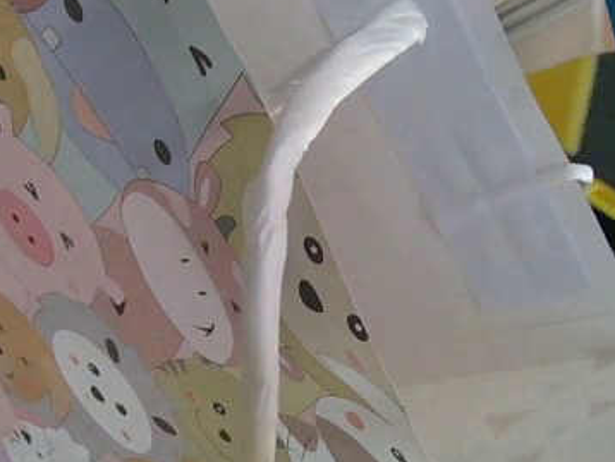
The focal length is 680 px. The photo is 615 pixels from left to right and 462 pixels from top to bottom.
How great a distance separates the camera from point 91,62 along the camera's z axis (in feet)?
0.42

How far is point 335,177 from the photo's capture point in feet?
0.82

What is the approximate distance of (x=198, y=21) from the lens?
4.30 inches

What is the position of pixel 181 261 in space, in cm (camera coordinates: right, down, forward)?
(-2.7, 0.7, 14.5)

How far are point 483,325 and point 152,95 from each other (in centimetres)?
16.4

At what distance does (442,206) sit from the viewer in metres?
0.24

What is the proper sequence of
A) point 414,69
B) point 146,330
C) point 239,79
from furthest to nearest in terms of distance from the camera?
point 414,69, point 146,330, point 239,79

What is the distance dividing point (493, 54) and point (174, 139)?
0.12m

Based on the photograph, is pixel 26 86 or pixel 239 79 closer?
pixel 239 79

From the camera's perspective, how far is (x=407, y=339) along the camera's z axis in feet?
0.86

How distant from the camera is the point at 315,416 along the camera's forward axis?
0.14 metres

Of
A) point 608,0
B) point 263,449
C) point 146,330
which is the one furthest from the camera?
point 608,0

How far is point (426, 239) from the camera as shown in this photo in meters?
0.25

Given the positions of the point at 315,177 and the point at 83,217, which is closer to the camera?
the point at 83,217

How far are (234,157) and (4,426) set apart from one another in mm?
219

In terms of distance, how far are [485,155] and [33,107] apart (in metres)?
0.14

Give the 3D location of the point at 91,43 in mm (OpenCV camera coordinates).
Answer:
(-40, -35, 125)

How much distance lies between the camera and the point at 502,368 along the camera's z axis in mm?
249

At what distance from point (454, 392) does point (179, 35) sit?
185 mm

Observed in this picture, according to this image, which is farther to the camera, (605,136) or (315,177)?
(315,177)

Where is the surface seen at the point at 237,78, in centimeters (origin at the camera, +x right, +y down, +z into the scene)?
(-1.1, -2.5, 11.0)

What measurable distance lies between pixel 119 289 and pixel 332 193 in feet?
0.35

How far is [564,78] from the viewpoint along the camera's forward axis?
23.1cm
